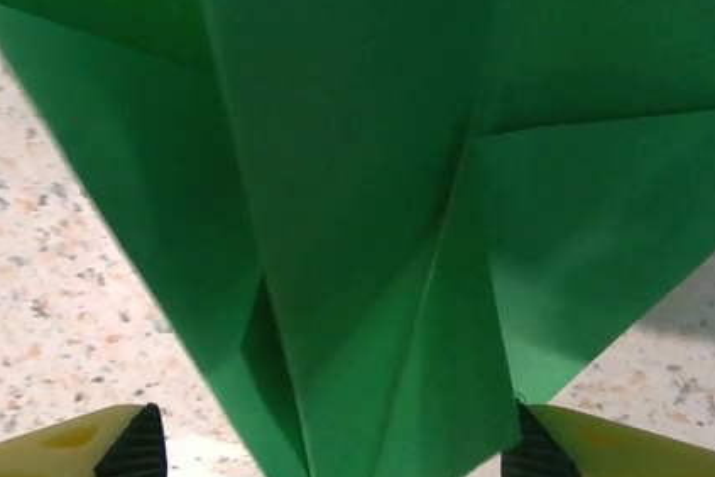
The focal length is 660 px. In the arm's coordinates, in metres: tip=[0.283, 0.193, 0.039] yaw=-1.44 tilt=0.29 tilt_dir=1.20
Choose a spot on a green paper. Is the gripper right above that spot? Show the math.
Green paper: at (582, 65)
Going straight down, the gripper lands at: (375, 328)
Offset right in the image ≈ 0.030 m
Offset up in the image ≈ 0.050 m
Image right, in the arm's axes = (cos(yaw), sin(yaw)) = (cos(-1.44), sin(-1.44)) = (0.130, -0.991)
Image up, in the arm's axes = (-sin(yaw), cos(yaw)) = (0.991, 0.130)
Move = offset right × image right + offset up × image up = 0.030 × (0.130, -0.991) + 0.050 × (0.991, 0.130) = (0.053, -0.023) m
Target = tip + move = (0.283, 0.193) + (0.053, -0.023) = (0.336, 0.170) m
Length of the move = √(0.053² + (-0.023)²) = 0.058 m
Lined up (within 0.02 m)? 0.058 ≥ 0.02, so no
